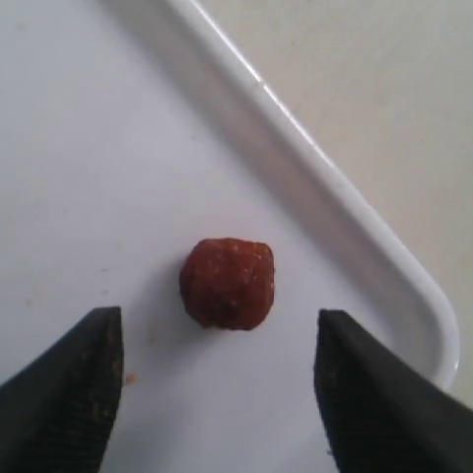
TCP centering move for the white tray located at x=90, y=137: 1.6 inches left; 1.7 inches up
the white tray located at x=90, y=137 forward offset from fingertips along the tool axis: 1.6 inches
